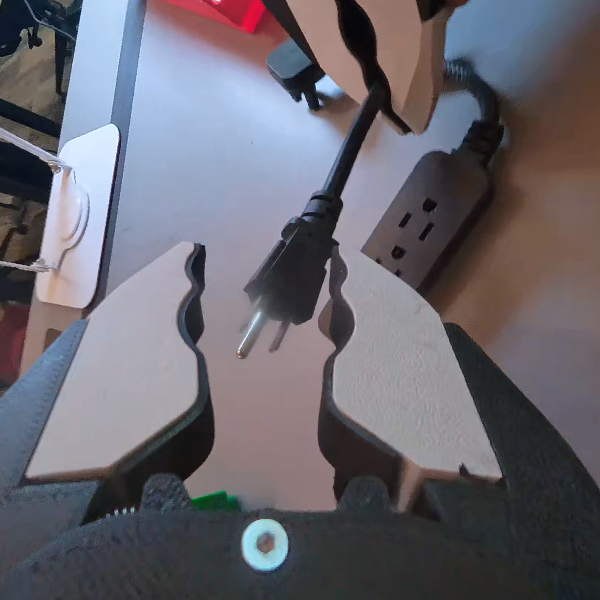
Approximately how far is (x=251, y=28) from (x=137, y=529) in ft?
1.232

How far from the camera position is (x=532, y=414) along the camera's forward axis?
0.077m

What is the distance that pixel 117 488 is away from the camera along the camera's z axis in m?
0.063

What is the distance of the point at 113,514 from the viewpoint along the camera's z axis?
0.065 meters

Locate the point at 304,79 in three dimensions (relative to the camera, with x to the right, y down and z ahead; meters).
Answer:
(0.001, -0.145, 0.246)

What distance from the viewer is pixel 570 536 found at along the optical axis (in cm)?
6.1

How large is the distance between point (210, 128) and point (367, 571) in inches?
14.39

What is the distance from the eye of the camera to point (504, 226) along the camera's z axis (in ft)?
0.688

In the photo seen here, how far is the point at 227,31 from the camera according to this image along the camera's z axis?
1.137ft

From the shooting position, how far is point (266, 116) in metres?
0.309

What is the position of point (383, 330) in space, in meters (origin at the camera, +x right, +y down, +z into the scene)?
(0.018, 0.006, 0.093)

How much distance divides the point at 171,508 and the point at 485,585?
0.134ft

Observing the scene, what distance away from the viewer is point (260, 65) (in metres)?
0.319

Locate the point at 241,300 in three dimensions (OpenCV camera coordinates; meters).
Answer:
(-0.049, -0.002, 0.307)

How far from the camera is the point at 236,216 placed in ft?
1.045
